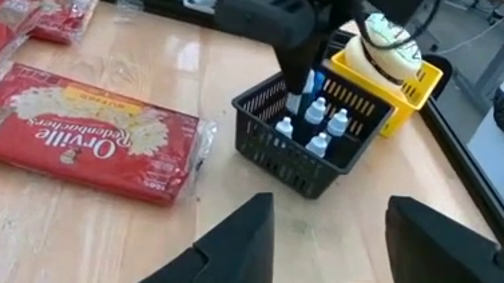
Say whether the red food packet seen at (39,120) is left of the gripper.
yep

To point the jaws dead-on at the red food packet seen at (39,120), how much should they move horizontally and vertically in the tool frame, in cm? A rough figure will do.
left 19 centimetres; down 4 centimetres

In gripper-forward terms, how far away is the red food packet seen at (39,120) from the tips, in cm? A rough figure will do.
~20 centimetres

